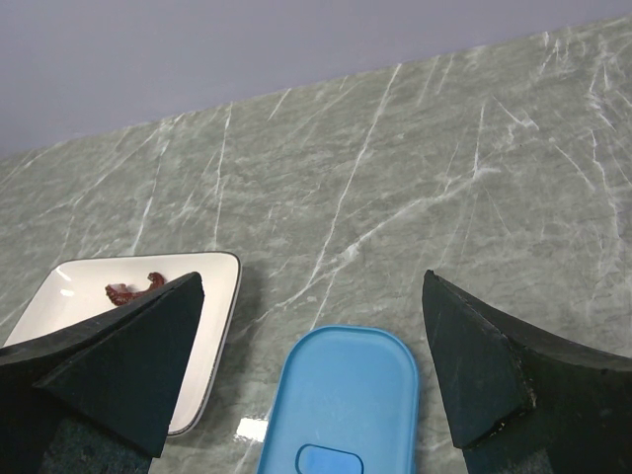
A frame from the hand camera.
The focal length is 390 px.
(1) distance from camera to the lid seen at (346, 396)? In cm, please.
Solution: 27 cm
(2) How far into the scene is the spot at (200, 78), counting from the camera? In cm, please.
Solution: 54 cm
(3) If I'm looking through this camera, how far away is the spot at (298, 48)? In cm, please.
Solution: 49 cm
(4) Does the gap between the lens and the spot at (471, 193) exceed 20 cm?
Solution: yes
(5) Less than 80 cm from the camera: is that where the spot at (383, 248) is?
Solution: yes
